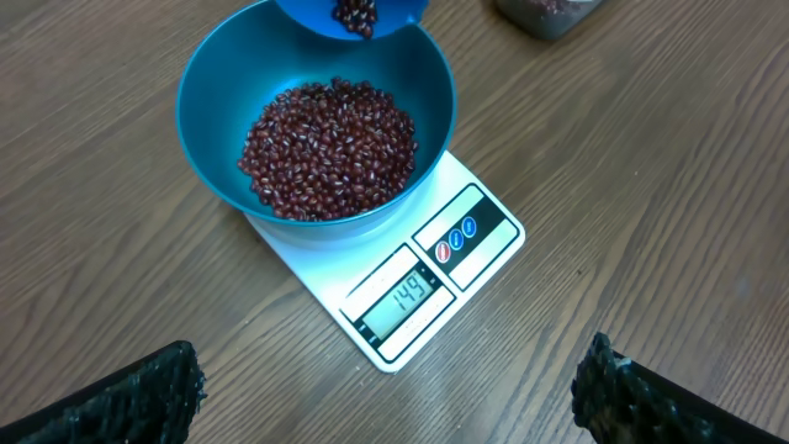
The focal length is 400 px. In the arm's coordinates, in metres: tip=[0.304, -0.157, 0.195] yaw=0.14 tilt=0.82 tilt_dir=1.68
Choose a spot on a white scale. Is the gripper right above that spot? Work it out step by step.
White scale: at (392, 276)
Going straight down, the gripper lands at: (384, 373)
Gap right in the image ≈ 0.005 m
Gap up in the image ≈ 0.065 m
Image right, in the arm's axes = (cos(yaw), sin(yaw)) = (cos(0.14), sin(0.14)) = (0.990, 0.140)
Image up, in the arm's axes = (-sin(yaw), cos(yaw)) = (-0.140, 0.990)
Move = gap right × image right + gap up × image up = 0.005 × (0.990, 0.140) + 0.065 × (-0.140, 0.990) = (-0.004, 0.065) m
Target = tip + move = (0.304, -0.157) + (-0.004, 0.065) = (0.300, -0.092) m
Length of the move = √((-0.004)² + 0.065²) = 0.065 m
Lined up (within 0.02 m)? 0.065 ≥ 0.02, so no
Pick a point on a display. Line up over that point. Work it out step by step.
Display: at (396, 306)
Going straight down, the gripper lands at: (384, 373)
Gap right in the image ≈ 0.008 m
Gap up in the image ≈ 0.044 m
Image right, in the arm's axes = (cos(yaw), sin(yaw)) = (cos(0.14), sin(0.14)) = (0.990, 0.140)
Image up, in the arm's axes = (-sin(yaw), cos(yaw)) = (-0.140, 0.990)
Move = gap right × image right + gap up × image up = 0.008 × (0.990, 0.140) + 0.044 × (-0.140, 0.990) = (0.002, 0.045) m
Target = tip + move = (0.304, -0.157) + (0.002, 0.045) = (0.306, -0.112) m
Length of the move = √(0.002² + 0.045²) = 0.045 m
Lined up already (within 0.02 m)? 0.045 ≥ 0.02, so no
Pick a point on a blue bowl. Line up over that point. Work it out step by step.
Blue bowl: at (261, 54)
Going straight down, the gripper lands at: (384, 373)
Gap right in the image ≈ -0.091 m
Gap up in the image ≈ 0.211 m
Image right, in the arm's axes = (cos(yaw), sin(yaw)) = (cos(0.14), sin(0.14)) = (0.990, 0.140)
Image up, in the arm's axes = (-sin(yaw), cos(yaw)) = (-0.140, 0.990)
Move = gap right × image right + gap up × image up = -0.091 × (0.990, 0.140) + 0.211 × (-0.140, 0.990) = (-0.120, 0.196) m
Target = tip + move = (0.304, -0.157) + (-0.120, 0.196) = (0.184, 0.039) m
Length of the move = √((-0.120)² + 0.196²) = 0.230 m
Lined up already (within 0.02 m)? 0.230 ≥ 0.02, so no
